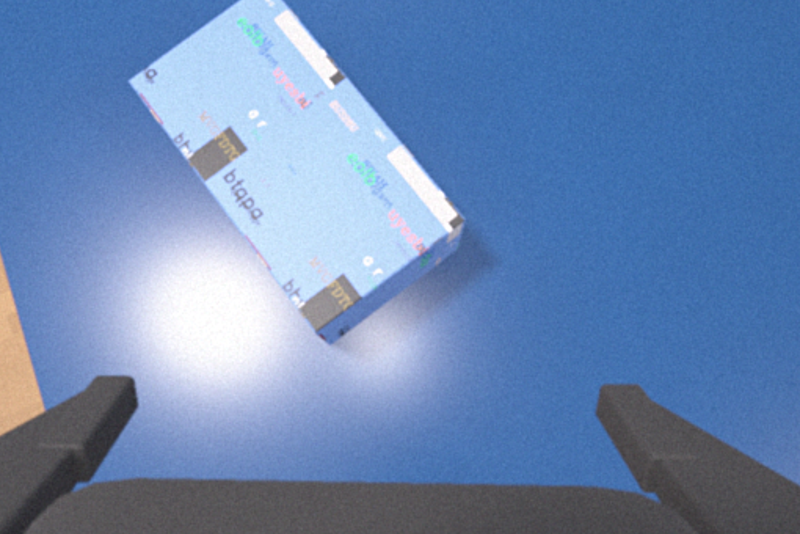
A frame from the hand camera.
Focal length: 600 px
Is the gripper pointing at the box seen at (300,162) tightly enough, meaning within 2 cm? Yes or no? no
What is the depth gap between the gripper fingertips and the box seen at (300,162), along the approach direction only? The box seen at (300,162) is 21.4 cm ahead.
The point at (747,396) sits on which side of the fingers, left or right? Right.
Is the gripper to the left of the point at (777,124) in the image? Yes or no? yes
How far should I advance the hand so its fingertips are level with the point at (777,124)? It's 27.2 cm.
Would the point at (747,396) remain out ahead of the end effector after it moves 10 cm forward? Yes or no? yes
